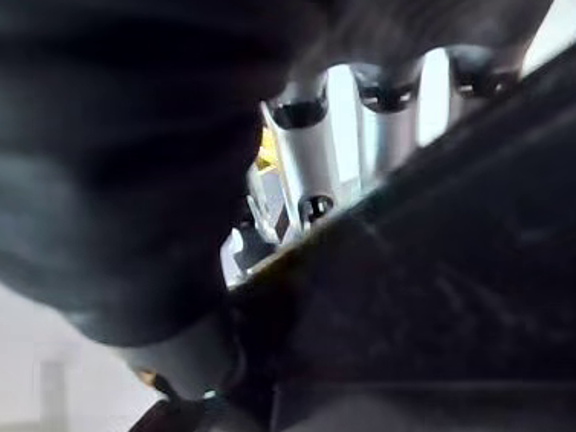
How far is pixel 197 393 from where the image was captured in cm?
9.3

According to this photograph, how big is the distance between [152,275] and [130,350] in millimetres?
20

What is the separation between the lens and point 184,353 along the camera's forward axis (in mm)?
80

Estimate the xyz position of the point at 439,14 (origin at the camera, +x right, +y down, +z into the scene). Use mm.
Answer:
(24, -32, 82)

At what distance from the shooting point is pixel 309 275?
0.079m

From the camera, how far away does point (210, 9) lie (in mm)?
71

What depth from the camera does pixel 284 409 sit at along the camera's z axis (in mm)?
102

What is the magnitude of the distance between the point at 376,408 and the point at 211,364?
0.121 feet

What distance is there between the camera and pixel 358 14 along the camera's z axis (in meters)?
0.077

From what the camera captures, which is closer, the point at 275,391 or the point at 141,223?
the point at 141,223

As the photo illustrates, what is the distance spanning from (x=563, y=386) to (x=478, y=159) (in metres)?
0.039

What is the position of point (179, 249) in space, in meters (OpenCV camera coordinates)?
(-0.015, 0.005, 0.068)

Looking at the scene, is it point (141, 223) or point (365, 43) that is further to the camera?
point (365, 43)

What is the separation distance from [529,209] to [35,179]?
73mm

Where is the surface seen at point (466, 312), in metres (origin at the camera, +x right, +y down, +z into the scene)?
(0.032, 0.017, 0.083)

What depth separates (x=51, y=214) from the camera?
0.079 m

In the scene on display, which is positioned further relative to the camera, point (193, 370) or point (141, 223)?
point (193, 370)

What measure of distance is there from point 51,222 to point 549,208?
76 mm

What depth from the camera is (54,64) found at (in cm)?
6.7

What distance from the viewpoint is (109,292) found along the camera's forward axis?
0.080m
